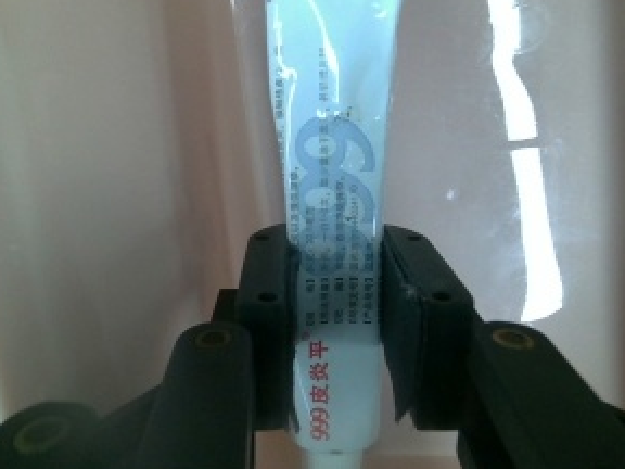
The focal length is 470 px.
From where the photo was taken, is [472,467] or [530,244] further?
[530,244]

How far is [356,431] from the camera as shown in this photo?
4.17 inches

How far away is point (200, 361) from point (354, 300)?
39 millimetres

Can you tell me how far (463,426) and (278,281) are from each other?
1.50 inches

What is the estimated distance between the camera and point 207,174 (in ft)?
0.59

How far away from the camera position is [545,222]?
16.6cm

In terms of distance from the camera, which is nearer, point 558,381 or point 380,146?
point 558,381

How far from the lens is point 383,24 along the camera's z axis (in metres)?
0.08

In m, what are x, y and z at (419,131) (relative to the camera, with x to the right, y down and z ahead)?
(0.038, -0.036, 0.168)

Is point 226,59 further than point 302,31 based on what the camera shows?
Yes

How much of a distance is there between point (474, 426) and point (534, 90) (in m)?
0.13

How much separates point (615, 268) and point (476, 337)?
121 mm

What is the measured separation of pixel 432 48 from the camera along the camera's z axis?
0.16 m

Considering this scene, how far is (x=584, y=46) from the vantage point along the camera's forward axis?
154 mm

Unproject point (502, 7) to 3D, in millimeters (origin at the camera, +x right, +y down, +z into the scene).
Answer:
(62, -74, 156)

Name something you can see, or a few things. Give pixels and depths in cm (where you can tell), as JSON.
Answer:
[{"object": "pink wall", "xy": [81, 140]}, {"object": "tube", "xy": [333, 140], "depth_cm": 8.8}]

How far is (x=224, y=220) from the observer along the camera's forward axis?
7.21 inches

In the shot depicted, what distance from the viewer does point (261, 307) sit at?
7.5 centimetres
